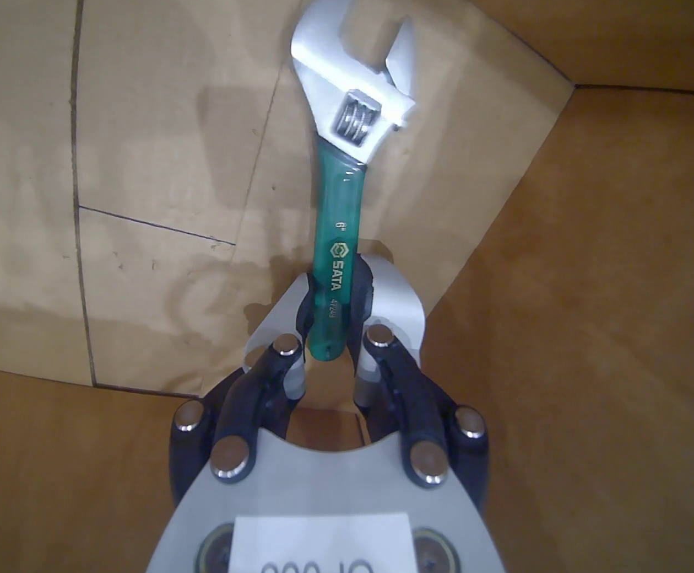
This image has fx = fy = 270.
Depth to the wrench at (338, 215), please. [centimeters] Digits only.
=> 10.9
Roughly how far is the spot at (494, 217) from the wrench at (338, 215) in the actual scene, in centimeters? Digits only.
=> 8.2
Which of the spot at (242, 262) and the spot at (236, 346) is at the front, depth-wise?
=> spot at (242, 262)
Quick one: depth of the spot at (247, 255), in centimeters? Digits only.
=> 11.9
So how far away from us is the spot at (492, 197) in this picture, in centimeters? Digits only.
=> 12.6
